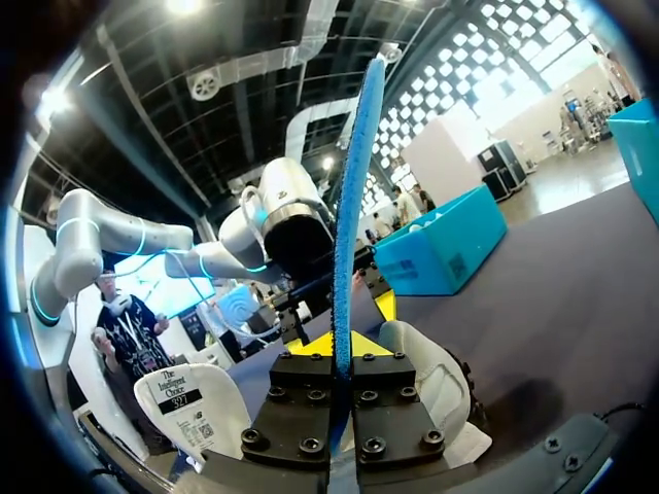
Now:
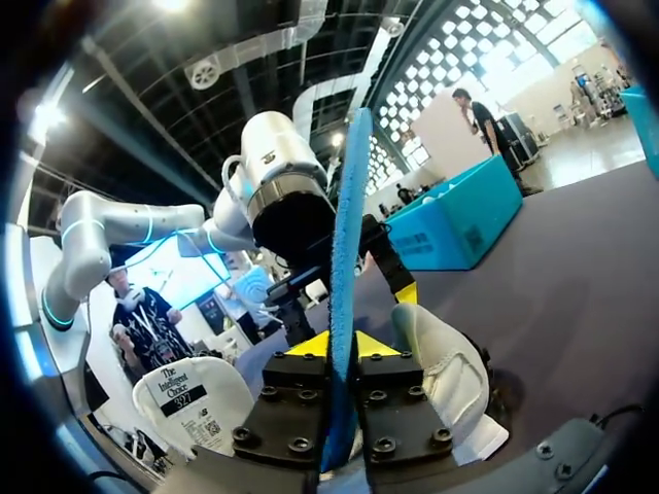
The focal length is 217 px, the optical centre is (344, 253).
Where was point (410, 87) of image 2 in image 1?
[403, 114]
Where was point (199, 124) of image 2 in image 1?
[194, 135]
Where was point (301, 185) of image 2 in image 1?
[303, 211]
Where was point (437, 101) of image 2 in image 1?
[428, 128]
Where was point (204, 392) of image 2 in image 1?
[199, 396]
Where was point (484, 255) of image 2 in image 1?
[467, 282]
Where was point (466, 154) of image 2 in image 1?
[455, 183]
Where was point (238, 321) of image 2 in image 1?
[220, 338]
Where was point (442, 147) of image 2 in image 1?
[430, 175]
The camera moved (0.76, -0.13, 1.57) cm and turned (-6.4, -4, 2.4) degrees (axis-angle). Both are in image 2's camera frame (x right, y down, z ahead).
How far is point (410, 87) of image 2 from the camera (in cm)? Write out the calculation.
In image 1: (403, 114)
Lens distortion: too large to triangulate
Depth ≈ 493.5 cm
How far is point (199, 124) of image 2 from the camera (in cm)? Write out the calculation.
In image 1: (194, 135)
Lens distortion: too large to triangulate
Depth ≈ 384.5 cm
